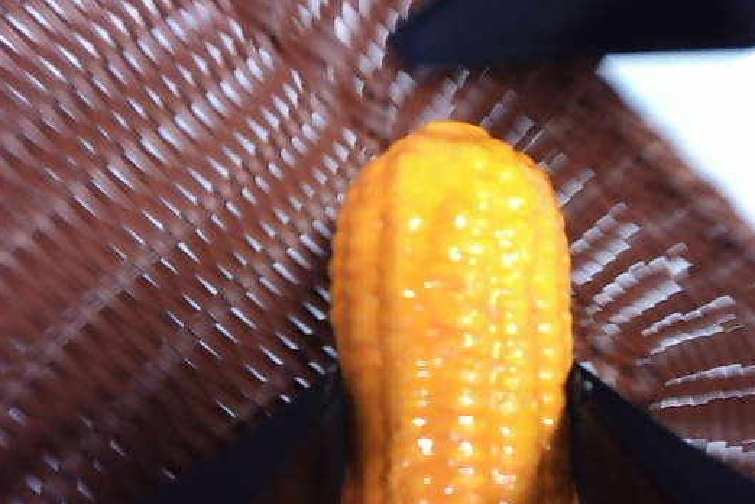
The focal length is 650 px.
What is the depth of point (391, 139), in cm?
21.7
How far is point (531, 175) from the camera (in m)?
0.132
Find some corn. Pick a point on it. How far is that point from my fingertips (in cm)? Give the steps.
Where the fingertips would meet: at (457, 387), depth ~ 13.3 cm
Corn: at (454, 341), depth ~ 11.2 cm
Forward = object depth - fingertip depth = 11.2 - 13.3 = -2.1 cm
Right of the fingertips ~ 0.0 cm
Down from the fingertips ~ -1.2 cm
Distance = sqrt(forward**2 + right**2 + down**2) = sqrt((-2.1)**2 + 0.0**2 + (-1.2)**2) = 2.4 cm
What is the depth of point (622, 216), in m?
0.205
